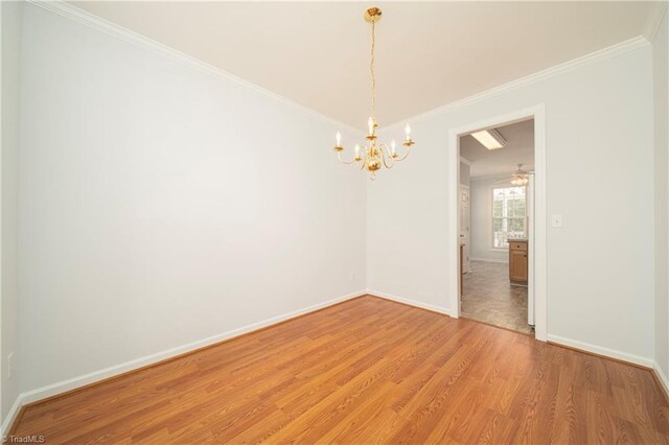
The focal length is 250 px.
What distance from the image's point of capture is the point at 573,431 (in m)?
1.47

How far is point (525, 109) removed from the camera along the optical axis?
8.89ft

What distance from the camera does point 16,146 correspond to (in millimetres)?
1604

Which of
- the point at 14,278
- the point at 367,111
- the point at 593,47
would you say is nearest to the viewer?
the point at 14,278

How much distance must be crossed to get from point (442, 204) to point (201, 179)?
9.80 feet

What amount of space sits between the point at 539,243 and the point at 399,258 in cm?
176

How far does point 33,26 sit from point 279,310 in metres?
3.16

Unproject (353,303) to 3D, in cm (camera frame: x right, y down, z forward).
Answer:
(30, 127, 385)

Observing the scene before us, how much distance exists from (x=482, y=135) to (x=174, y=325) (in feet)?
17.1

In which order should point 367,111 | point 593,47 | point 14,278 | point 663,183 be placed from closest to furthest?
point 14,278
point 663,183
point 593,47
point 367,111

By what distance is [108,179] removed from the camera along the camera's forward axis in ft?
6.45

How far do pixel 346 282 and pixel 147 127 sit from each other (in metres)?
3.16

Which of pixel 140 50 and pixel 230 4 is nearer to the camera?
pixel 230 4

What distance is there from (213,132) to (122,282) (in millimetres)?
1605

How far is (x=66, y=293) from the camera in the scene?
1807 mm

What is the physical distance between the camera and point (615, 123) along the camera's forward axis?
2.24 m

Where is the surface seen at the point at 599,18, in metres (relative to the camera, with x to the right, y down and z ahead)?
(2.05, -1.58, 1.90)

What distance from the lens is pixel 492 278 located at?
570cm

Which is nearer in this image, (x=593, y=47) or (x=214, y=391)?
(x=214, y=391)

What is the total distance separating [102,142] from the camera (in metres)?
1.95

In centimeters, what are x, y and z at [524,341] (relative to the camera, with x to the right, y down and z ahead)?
(200, 125, 259)

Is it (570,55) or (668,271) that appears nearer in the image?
(668,271)

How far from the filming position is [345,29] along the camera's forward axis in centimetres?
202
